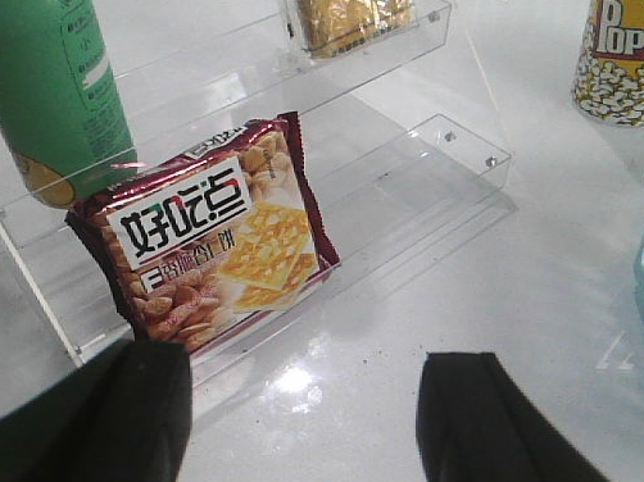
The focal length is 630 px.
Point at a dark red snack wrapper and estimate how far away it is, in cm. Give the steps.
Position in the image: (211, 241)
Opposite edges: (112, 290), (312, 193)
Apparent size = sqrt((312 - 112)^2 + (290 - 193)^2) = 222 px
Actual size ≈ 13.4 cm
Distance from the camera = focal length * actual size / apparent size = 630 * 13.4 / 222 = 38.0 cm
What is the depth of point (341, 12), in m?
0.43
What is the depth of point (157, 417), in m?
0.09
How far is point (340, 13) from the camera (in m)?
0.43
